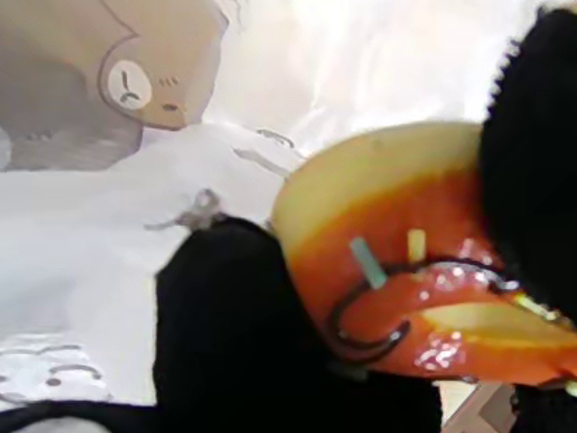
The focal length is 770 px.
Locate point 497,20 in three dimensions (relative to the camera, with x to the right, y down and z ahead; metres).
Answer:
(0.076, -0.071, 0.279)

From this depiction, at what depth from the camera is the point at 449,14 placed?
284mm

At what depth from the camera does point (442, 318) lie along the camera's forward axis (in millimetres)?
92

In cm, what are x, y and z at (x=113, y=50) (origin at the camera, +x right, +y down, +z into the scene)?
(-4.9, -4.8, 25.2)

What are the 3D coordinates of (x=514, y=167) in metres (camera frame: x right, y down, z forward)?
(0.023, -0.005, 0.076)

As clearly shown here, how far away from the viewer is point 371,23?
289mm

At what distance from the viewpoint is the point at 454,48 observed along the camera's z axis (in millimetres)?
288

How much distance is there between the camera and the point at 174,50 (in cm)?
26.1

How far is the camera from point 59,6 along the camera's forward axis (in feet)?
0.810

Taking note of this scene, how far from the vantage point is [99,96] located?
9.80 inches

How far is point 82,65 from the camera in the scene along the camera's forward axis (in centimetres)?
24.8

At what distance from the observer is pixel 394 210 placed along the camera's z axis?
89 mm
